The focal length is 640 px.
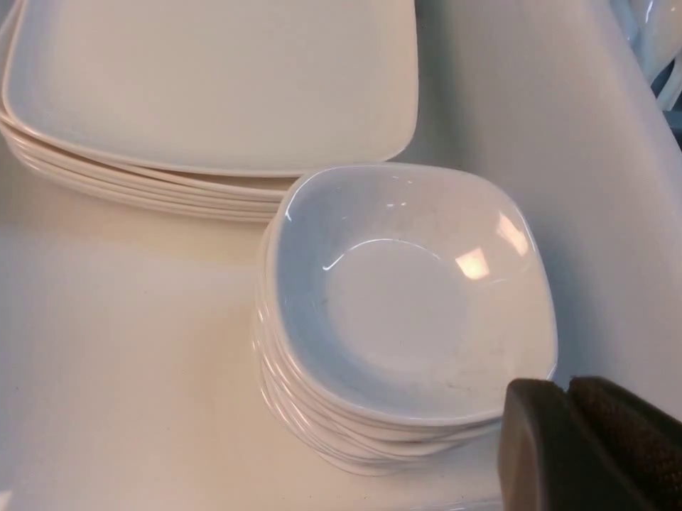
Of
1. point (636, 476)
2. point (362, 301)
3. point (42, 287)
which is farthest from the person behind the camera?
point (42, 287)

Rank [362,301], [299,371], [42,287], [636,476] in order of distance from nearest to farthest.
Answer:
[636,476] < [299,371] < [362,301] < [42,287]

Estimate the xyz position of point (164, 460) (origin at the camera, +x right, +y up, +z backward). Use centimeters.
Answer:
(-9.3, -10.9, -33.5)

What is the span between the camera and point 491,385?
26.2 cm

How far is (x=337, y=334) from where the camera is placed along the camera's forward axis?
0.912ft

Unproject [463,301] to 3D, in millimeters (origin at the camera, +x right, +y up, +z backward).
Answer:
(56, -21, -296)

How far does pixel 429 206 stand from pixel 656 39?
1.120 ft

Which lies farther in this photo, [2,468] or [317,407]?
[2,468]

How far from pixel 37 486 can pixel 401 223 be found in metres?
0.226

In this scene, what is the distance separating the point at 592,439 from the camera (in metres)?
0.096

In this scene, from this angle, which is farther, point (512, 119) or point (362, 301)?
point (512, 119)

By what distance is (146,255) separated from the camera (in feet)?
1.270

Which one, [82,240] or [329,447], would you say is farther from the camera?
[82,240]

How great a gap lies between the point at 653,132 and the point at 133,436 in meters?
0.301

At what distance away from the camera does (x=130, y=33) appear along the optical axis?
386mm

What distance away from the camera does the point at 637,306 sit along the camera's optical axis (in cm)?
31.1

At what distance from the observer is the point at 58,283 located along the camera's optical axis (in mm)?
370

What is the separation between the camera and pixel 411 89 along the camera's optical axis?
38.1 centimetres

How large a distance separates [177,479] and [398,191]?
18.8cm

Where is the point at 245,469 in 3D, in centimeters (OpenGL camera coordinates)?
(-5.1, -11.5, -34.0)

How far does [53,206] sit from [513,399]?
1.160 ft

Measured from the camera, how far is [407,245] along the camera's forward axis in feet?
1.013

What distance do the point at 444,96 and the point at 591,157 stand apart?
0.164 m
